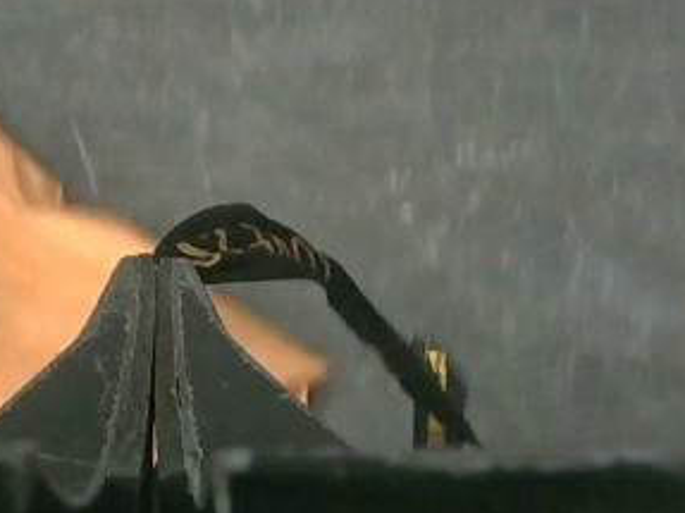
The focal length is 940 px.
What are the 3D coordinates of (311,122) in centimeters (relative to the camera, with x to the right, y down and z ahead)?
(-2.1, -8.9, 62.4)

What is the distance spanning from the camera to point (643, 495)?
0.04m

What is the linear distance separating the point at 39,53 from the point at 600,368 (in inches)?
18.21

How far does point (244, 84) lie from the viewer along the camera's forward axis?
2.132 feet

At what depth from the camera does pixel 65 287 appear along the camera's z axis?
1.767 ft

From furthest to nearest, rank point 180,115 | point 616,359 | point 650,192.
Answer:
point 180,115 > point 650,192 > point 616,359

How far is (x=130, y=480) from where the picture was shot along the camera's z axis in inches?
2.58

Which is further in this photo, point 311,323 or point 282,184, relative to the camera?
point 282,184

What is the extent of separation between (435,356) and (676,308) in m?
0.12

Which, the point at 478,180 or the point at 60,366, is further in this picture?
the point at 478,180

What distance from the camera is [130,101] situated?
661 millimetres

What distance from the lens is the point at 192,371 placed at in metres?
0.10

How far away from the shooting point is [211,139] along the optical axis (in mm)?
632

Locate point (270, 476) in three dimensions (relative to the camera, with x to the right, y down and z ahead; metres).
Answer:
(-0.003, 0.008, 0.035)

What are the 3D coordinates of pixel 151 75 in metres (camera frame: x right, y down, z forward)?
(-0.140, -0.133, 0.668)

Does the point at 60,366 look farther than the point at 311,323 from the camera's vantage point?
No

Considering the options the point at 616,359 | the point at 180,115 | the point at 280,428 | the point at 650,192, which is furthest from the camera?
the point at 180,115

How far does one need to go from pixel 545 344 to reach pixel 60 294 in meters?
0.27

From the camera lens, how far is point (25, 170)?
1.977 ft

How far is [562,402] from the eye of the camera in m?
0.52

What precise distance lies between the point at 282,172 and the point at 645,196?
21.3 cm

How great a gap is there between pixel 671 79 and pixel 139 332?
0.55 m

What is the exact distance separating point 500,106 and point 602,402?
0.634 ft
